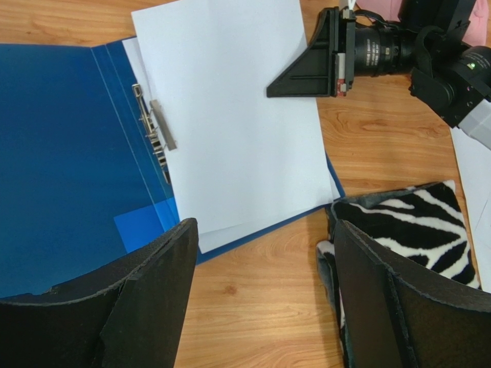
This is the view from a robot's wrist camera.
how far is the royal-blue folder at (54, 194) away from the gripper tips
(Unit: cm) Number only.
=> 35
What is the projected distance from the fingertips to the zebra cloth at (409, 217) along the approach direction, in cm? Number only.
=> 19
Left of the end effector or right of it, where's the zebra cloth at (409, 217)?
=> right
